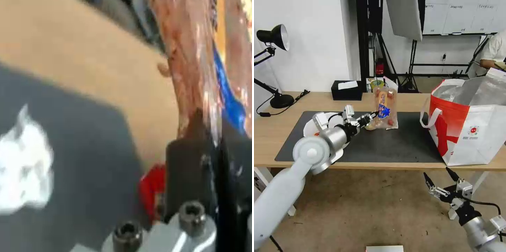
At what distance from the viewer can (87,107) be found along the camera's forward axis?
1.847 feet

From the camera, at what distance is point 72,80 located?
57.8 cm

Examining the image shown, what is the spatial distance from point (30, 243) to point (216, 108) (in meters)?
0.283

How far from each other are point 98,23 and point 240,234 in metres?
0.715

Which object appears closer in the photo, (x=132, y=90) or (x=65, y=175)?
(x=65, y=175)

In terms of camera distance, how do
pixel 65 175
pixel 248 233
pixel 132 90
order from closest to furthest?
1. pixel 248 233
2. pixel 65 175
3. pixel 132 90

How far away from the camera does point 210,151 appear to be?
115 millimetres

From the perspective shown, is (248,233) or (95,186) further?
(95,186)

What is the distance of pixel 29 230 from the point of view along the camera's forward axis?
0.366 meters

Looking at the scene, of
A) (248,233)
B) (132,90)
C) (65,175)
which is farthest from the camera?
(132,90)

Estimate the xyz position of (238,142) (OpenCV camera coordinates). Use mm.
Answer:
(43, 5, 119)

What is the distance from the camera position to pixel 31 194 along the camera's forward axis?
37.1 centimetres

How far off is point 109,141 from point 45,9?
237 millimetres

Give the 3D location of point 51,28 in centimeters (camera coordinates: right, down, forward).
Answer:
(-12.9, -13.1, 62.0)

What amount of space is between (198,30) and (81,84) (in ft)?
1.545

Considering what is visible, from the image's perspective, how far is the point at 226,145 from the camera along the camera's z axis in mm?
118

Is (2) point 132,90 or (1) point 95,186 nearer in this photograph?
(1) point 95,186

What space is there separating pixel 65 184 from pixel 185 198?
349mm

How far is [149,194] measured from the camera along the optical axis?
50.7 cm

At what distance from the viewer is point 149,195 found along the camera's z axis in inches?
19.97

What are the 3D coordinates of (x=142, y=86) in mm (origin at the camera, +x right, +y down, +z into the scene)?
(41, -67, 747)

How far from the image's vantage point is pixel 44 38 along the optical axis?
59.2 centimetres

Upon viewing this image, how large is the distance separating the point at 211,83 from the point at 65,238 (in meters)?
0.297
